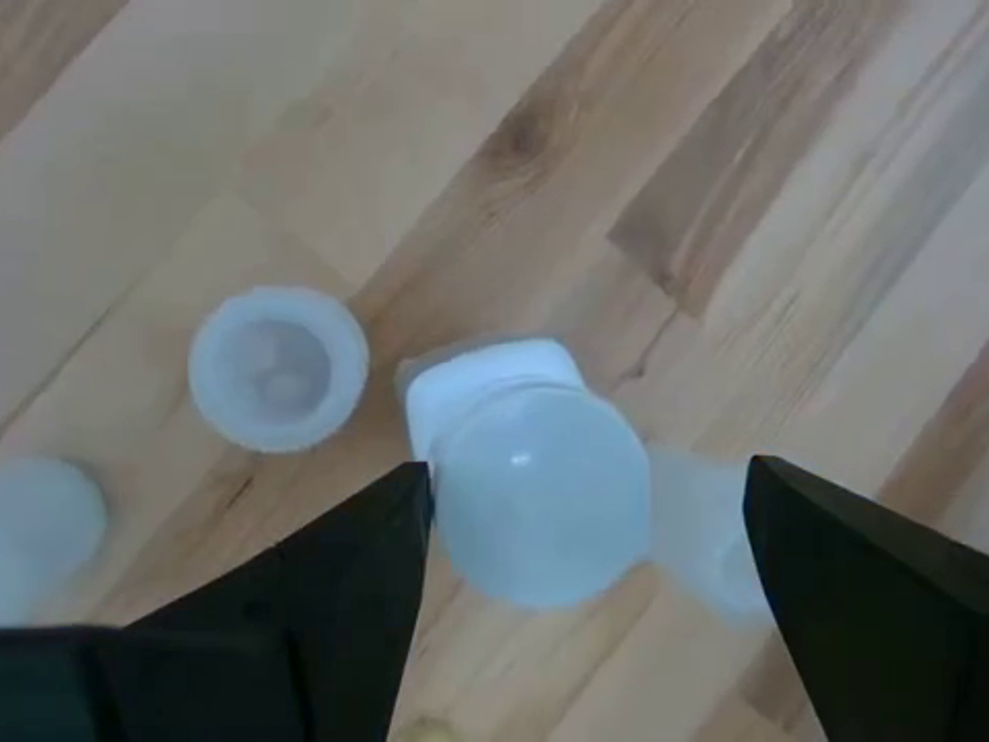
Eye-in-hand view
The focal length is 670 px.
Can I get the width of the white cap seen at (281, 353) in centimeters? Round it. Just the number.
3
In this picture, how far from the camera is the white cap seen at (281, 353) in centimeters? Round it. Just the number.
12
